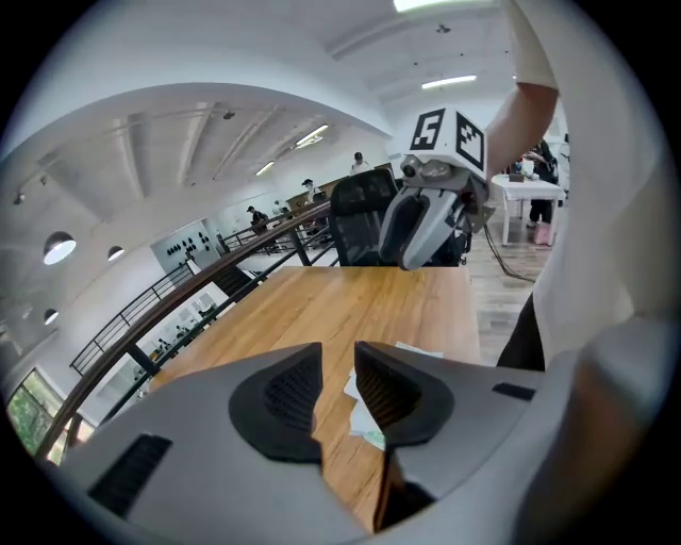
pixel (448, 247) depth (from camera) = 1041 millimeters
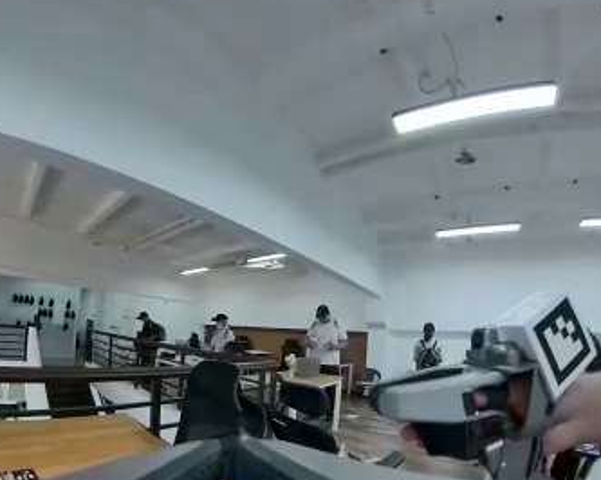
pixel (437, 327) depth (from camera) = 5069 millimeters
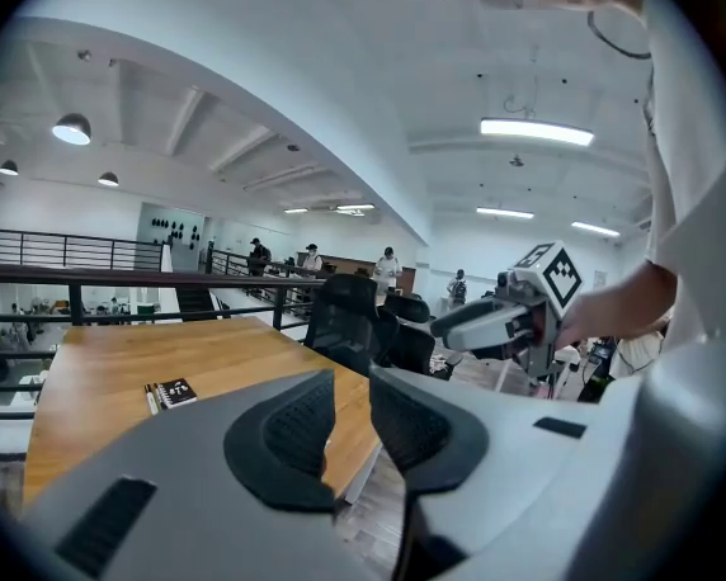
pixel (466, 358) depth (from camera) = 3247 millimeters
